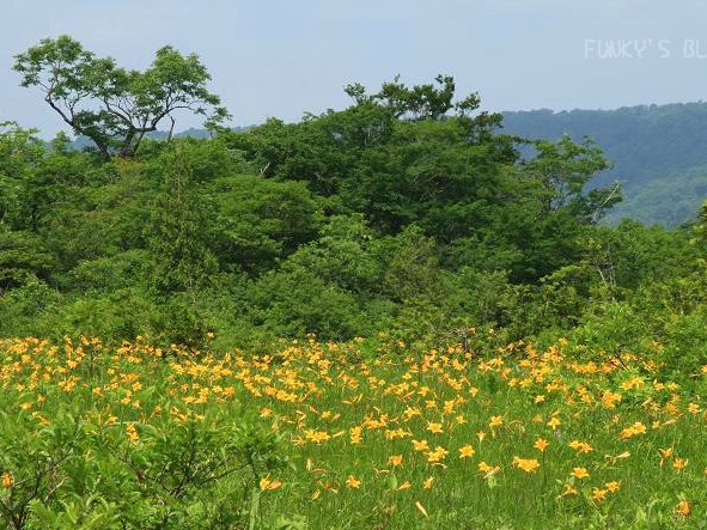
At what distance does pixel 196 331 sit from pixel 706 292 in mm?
11355

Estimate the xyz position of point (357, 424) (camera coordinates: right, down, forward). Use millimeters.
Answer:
(29, 1267, 12188)

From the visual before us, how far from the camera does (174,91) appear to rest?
253 ft

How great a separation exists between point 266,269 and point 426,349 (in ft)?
87.3

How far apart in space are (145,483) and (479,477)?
455 centimetres

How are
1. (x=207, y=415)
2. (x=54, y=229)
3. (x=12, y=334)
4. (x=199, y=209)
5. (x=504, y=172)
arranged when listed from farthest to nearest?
(x=504, y=172)
(x=54, y=229)
(x=199, y=209)
(x=12, y=334)
(x=207, y=415)

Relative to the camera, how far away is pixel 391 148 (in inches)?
2405

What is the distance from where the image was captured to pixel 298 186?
51.1 m

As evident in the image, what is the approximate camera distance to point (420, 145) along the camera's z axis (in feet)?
195

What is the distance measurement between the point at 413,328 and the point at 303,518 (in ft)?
64.2

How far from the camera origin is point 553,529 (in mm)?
7240

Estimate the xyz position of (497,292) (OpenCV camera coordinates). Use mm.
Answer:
(3683, 706, 39230)

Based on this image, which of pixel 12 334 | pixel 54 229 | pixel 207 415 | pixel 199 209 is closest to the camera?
pixel 207 415

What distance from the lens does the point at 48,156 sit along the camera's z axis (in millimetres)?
66020

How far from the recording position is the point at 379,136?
2512 inches

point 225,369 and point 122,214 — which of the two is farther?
point 122,214

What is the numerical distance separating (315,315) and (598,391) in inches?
912

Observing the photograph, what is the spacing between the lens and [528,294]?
34257 millimetres

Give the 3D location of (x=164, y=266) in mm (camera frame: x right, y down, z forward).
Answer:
(-5111, 32, 41489)

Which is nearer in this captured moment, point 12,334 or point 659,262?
point 12,334

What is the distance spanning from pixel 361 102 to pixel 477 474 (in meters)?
61.7

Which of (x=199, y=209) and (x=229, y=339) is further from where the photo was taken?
(x=199, y=209)

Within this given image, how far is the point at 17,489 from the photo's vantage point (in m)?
4.55
